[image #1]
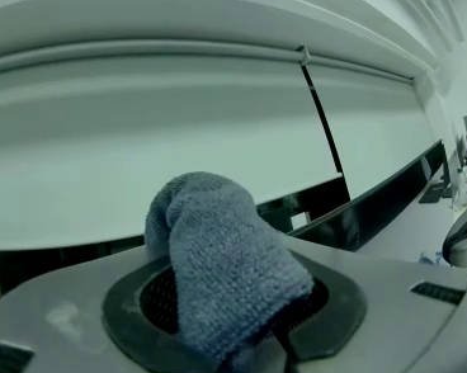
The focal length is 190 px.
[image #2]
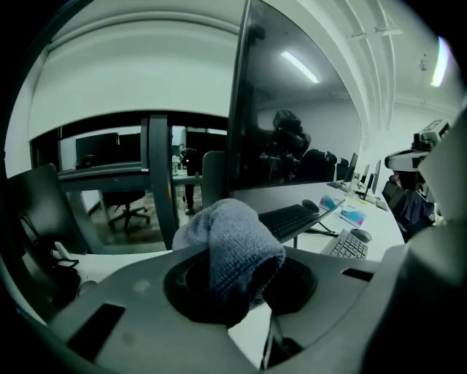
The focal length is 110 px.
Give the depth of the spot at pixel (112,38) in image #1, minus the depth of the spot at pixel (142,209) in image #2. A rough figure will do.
-111 cm
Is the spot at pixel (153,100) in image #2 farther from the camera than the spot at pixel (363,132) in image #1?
no
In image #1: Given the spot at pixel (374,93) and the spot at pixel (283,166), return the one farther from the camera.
the spot at pixel (374,93)
